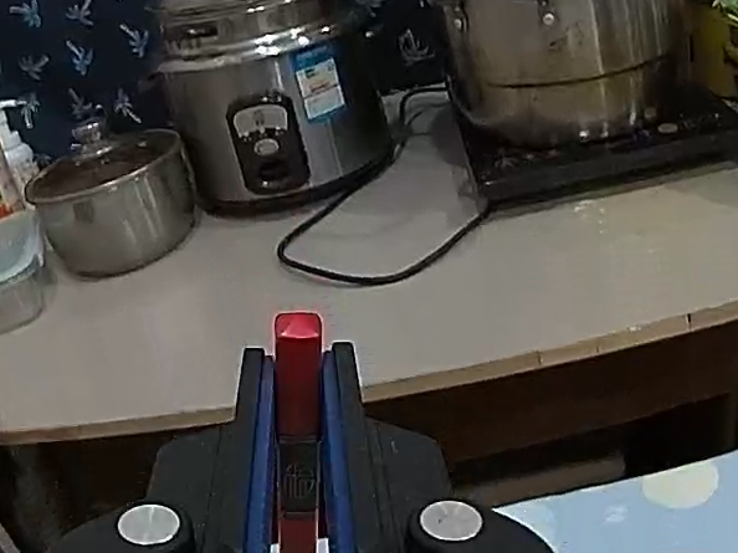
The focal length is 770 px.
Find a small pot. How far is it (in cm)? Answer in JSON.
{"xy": [112, 204], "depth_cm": 79.9}
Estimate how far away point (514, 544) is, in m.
0.072
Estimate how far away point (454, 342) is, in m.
0.562
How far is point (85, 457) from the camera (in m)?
0.745
